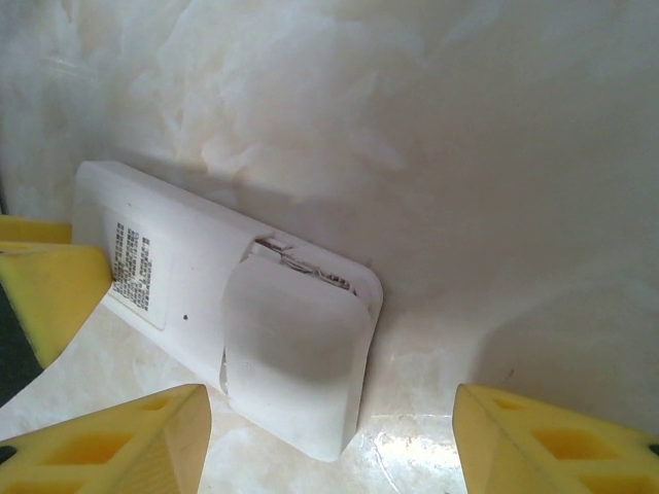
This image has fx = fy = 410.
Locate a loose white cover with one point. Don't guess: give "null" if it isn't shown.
(292, 355)
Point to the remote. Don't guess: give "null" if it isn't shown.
(175, 257)
